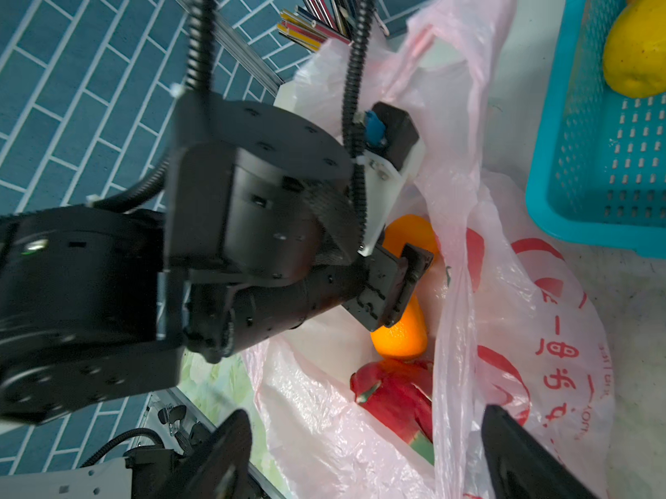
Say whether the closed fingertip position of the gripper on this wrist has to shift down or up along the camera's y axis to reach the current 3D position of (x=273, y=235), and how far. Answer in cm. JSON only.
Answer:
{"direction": "up", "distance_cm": 5.9}

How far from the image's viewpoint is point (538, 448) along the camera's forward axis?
0.066 meters

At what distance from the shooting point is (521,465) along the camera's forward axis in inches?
2.49

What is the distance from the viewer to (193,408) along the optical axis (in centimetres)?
54.7

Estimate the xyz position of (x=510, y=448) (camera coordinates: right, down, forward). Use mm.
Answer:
(47, 50, 68)

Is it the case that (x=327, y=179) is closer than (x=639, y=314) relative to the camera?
Yes

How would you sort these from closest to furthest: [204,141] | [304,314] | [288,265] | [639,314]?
[204,141] < [288,265] < [304,314] < [639,314]

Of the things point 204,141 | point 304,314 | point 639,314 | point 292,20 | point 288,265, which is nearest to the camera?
point 204,141

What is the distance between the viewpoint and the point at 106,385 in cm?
11.9

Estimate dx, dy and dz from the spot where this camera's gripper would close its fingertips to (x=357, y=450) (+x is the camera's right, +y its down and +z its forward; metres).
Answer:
(0.011, 0.092, 0.120)

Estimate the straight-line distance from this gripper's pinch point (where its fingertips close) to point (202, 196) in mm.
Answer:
89

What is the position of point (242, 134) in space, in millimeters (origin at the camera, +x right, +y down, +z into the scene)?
(-31, -37, 102)

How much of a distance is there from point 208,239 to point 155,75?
0.685 meters

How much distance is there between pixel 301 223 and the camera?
0.376ft

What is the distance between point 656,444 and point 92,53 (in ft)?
2.912

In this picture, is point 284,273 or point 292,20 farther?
point 292,20

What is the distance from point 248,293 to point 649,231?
0.730 feet

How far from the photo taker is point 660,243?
0.451ft

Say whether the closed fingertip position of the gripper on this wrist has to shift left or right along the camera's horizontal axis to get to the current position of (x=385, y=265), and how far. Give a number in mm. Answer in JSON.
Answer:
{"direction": "right", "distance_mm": 30}

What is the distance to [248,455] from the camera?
0.093 metres

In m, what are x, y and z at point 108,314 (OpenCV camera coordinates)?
(-0.081, 0.023, 0.111)

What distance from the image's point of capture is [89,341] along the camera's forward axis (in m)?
0.107

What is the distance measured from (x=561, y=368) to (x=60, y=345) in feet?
0.799

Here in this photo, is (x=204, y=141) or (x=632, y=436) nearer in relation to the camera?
(x=204, y=141)

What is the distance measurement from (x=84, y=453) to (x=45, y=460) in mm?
52

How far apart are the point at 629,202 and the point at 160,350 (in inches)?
14.20

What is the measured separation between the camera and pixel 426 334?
0.276m
